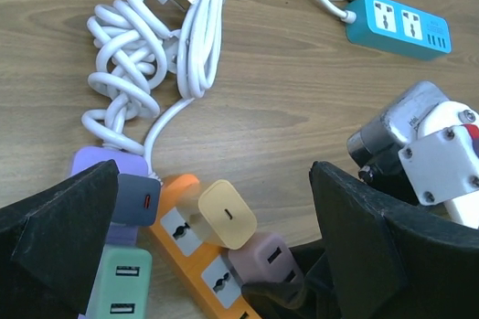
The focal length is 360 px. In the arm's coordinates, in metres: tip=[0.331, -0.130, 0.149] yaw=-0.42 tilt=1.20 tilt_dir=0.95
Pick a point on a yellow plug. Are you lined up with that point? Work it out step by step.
Yellow plug: pixel (226, 215)
Spot straight below the gripper: (159, 184)
Offset right in the image ≈ 0.042 m
Offset up in the image ≈ -0.018 m
Image right, in the arm's axes = (cos(yaw), sin(yaw)) = (cos(-0.42), sin(-0.42)) = (0.913, -0.408)
Image up, in the arm's axes = (-sin(yaw), cos(yaw)) = (0.408, 0.913)
Move = offset right * image right + offset up * image up = 0.042 * (0.913, -0.408) + (-0.018) * (0.408, 0.913) = (0.031, -0.034) m
Target = tip + move = (0.331, -0.130) + (0.031, -0.034) = (0.362, -0.164) m
Length of the move = sqrt(0.031^2 + (-0.034)^2) = 0.046 m
Lined up (within 0.02 m)? 0.046 >= 0.02, so no
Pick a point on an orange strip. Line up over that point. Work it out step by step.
Orange strip: pixel (207, 283)
Spot straight below the gripper: (159, 184)
Offset right in the image ≈ 0.048 m
Offset up in the image ≈ -0.064 m
Image right, in the arm's axes = (cos(yaw), sin(yaw)) = (cos(-0.42), sin(-0.42)) = (0.913, -0.408)
Image up, in the arm's axes = (-sin(yaw), cos(yaw)) = (0.408, 0.913)
Move = offset right * image right + offset up * image up = 0.048 * (0.913, -0.408) + (-0.064) * (0.408, 0.913) = (0.018, -0.078) m
Target = tip + move = (0.331, -0.130) + (0.018, -0.078) = (0.349, -0.208) m
Length of the move = sqrt(0.018^2 + (-0.078)^2) = 0.080 m
Lined up to begin with (within 0.02 m)? 0.080 >= 0.02, so no
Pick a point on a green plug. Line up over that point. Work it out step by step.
Green plug: pixel (121, 297)
Spot straight below the gripper: (159, 184)
Offset right in the image ≈ -0.020 m
Offset up in the image ≈ -0.060 m
Image right, in the arm's axes = (cos(yaw), sin(yaw)) = (cos(-0.42), sin(-0.42)) = (0.913, -0.408)
Image up, in the arm's axes = (-sin(yaw), cos(yaw)) = (0.408, 0.913)
Move = offset right * image right + offset up * image up = -0.020 * (0.913, -0.408) + (-0.060) * (0.408, 0.913) = (-0.043, -0.047) m
Target = tip + move = (0.331, -0.130) + (-0.043, -0.047) = (0.288, -0.177) m
Length of the move = sqrt((-0.043)^2 + (-0.047)^2) = 0.064 m
Lined up to begin with (within 0.02 m)? 0.064 >= 0.02, so no
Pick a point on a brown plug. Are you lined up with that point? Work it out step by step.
Brown plug: pixel (267, 260)
Spot straight below the gripper: (159, 184)
Offset right in the image ≈ 0.069 m
Offset up in the image ≈ -0.046 m
Image right, in the arm's axes = (cos(yaw), sin(yaw)) = (cos(-0.42), sin(-0.42)) = (0.913, -0.408)
Image up, in the arm's axes = (-sin(yaw), cos(yaw)) = (0.408, 0.913)
Move = offset right * image right + offset up * image up = 0.069 * (0.913, -0.408) + (-0.046) * (0.408, 0.913) = (0.044, -0.070) m
Target = tip + move = (0.331, -0.130) + (0.044, -0.070) = (0.375, -0.200) m
Length of the move = sqrt(0.044^2 + (-0.070)^2) = 0.083 m
Lined up (within 0.02 m)? 0.083 >= 0.02, so no
